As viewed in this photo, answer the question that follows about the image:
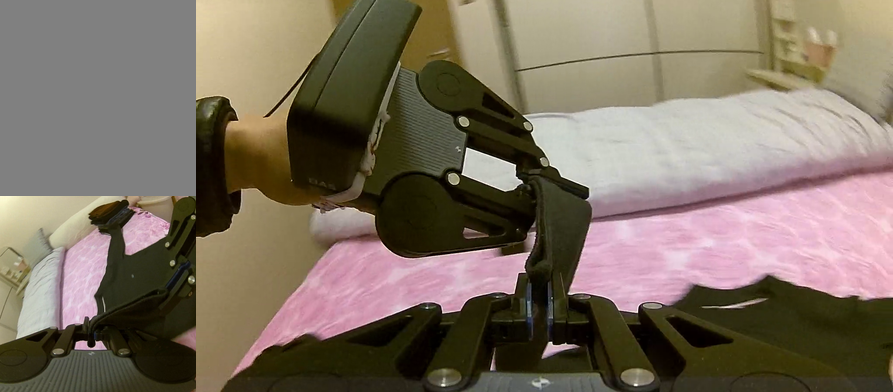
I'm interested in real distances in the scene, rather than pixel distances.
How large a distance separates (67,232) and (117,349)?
52.90 inches

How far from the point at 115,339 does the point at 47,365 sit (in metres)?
0.050

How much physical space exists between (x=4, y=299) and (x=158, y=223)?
2.251 metres

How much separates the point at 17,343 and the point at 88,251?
0.974m

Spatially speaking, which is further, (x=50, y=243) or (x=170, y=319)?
(x=50, y=243)

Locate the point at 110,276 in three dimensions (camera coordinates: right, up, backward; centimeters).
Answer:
(6.8, 9.7, -60.3)

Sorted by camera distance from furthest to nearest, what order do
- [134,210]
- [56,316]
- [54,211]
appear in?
1. [54,211]
2. [134,210]
3. [56,316]

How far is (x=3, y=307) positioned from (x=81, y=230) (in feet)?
5.500

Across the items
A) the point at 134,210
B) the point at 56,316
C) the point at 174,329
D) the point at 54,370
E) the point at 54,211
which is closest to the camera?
the point at 54,370

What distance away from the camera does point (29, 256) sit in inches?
49.25

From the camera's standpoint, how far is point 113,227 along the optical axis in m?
0.801

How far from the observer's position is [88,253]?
92.0cm

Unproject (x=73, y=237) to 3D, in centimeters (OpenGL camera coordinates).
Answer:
(-27.9, 65.7, -117.0)

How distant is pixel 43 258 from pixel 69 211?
0.654 m

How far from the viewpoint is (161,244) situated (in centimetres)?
47.8

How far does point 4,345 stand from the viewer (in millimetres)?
50

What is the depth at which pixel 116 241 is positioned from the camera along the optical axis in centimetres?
74.5

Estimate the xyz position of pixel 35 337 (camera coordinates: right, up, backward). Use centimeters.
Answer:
(-4.9, -3.4, -7.3)

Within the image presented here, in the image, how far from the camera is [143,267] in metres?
0.498

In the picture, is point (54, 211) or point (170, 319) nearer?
point (170, 319)

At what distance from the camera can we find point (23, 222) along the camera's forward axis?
1.034 meters

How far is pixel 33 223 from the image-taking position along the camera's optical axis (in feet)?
3.587
